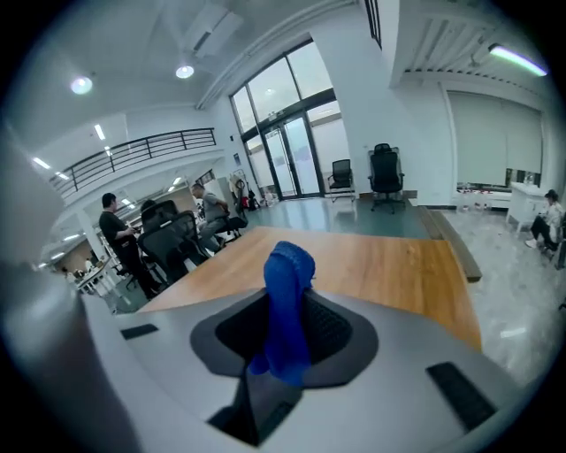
So how much further back is point column 301, row 116 than point column 379, row 209, then?
A: 0.86m
B: 0.44m
C: 0.23m
D: 1.69m
Answer:
A
So how much further back is point column 351, row 151 than point column 210, row 201, then?
A: 0.78m
B: 1.55m
Answer:
A
So how much further back is point column 317, row 115 than point column 366, row 221, then?
A: 2.71m
B: 0.85m
C: 0.48m
D: 1.52m
Answer:
B
Estimate depth: point column 305, row 132.
A: 1.58m
B: 3.28m
Answer:
B
What distance is there between point column 301, row 116 and point column 305, row 132?
A: 0.09m
B: 0.28m
C: 0.16m
D: 0.48m
Answer:
D
Straight-line distance, point column 317, row 115 to point column 210, row 201?
A: 1.57m
B: 7.06m
C: 14.97m
D: 3.33m
Answer:
D
